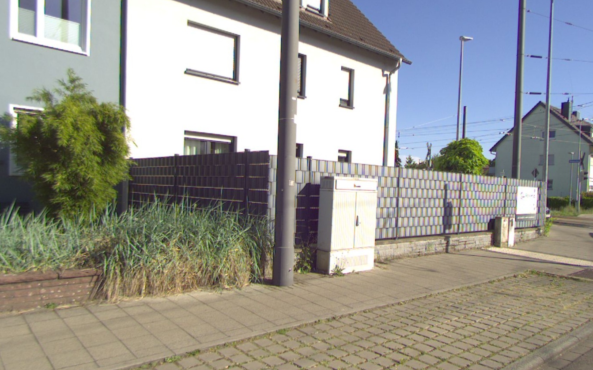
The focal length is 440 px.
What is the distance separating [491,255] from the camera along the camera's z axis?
987 cm

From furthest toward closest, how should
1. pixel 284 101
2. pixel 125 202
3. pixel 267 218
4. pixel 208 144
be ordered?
pixel 208 144 → pixel 125 202 → pixel 267 218 → pixel 284 101

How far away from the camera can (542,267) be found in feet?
28.7

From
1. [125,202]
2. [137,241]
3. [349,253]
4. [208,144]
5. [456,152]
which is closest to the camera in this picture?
[137,241]

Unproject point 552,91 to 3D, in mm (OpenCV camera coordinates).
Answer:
(9405, -3286, 16230)

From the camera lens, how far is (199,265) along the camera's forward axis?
574 cm

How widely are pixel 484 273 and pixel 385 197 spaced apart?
224 cm

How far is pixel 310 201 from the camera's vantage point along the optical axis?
7374 mm

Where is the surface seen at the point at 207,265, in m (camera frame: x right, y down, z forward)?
(-1.19, 1.03, 5.79)

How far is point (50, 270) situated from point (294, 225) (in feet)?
10.2

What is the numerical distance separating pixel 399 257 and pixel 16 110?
29.1 feet

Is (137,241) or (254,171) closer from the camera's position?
(137,241)

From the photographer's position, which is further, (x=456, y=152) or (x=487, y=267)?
(x=456, y=152)

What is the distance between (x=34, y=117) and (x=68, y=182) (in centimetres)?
124

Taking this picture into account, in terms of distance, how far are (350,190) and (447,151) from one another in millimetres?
12666

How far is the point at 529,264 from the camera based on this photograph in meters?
8.91

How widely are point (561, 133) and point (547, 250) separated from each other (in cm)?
4549

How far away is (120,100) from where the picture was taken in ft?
36.6

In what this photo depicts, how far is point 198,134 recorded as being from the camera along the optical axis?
12.6m

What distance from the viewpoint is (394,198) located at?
8.93 metres

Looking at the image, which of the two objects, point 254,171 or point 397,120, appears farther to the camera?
point 397,120

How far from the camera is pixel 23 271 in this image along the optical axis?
485 cm

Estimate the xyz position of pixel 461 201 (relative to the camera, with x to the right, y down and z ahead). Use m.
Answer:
(4.00, 0.39, 10.63)
